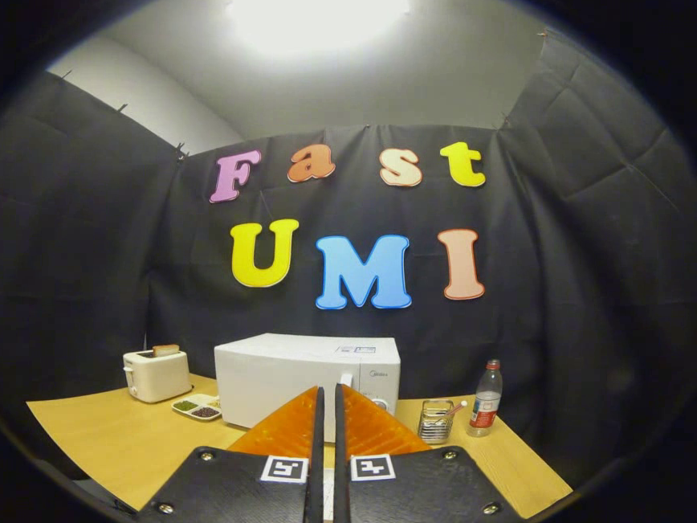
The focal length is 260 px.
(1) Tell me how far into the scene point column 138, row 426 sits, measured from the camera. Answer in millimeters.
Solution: 337mm
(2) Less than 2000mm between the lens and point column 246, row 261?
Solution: yes
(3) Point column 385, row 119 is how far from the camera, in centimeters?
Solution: 221.4cm
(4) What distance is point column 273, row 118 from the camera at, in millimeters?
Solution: 2202mm
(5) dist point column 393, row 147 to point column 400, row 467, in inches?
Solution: 50.0in
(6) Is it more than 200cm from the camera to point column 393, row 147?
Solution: no
